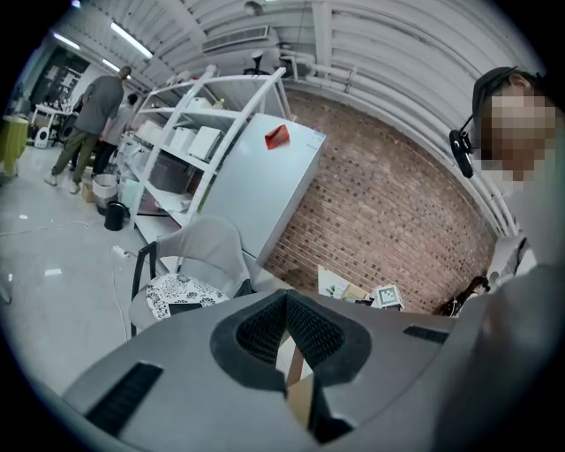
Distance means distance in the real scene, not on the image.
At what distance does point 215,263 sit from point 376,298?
78.8 centimetres

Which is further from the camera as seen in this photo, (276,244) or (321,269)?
(276,244)

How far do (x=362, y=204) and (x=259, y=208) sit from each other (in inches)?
40.99

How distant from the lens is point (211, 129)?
0.836 meters

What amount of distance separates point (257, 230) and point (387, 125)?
1893mm

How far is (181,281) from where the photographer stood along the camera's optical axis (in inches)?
21.88

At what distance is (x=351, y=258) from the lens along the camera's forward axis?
1247 mm

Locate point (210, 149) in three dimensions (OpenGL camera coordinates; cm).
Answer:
(-56.0, 56.3, -84.3)

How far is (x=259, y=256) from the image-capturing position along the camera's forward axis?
0.797m

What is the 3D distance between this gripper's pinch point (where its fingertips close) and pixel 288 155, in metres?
0.771

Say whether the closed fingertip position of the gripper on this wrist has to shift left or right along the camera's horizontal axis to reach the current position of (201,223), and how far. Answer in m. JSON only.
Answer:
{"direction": "left", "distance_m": 0.471}

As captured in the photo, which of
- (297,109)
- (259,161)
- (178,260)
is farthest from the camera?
(297,109)

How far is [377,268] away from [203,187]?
5.622ft

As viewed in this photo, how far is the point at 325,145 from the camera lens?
129.1 cm

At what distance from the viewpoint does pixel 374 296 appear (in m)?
0.346

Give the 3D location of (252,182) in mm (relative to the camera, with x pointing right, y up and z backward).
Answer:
(-201, 256, -769)

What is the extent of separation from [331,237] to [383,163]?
992 millimetres

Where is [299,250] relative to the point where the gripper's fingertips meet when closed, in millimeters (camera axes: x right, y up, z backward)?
(139, -210, -1234)

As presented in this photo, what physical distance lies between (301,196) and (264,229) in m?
0.545

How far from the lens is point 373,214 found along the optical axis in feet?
3.957

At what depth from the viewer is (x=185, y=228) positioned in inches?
24.17

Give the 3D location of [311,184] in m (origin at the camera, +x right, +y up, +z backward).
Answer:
(0.265, 0.418, -1.324)

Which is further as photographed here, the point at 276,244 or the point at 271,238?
the point at 276,244

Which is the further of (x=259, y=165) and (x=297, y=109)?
(x=297, y=109)

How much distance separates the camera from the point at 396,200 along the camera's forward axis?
45.39 inches

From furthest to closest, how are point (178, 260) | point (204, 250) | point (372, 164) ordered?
point (372, 164) > point (178, 260) > point (204, 250)

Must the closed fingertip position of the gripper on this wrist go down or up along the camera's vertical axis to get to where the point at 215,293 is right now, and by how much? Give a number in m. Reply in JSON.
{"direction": "down", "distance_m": 0.323}
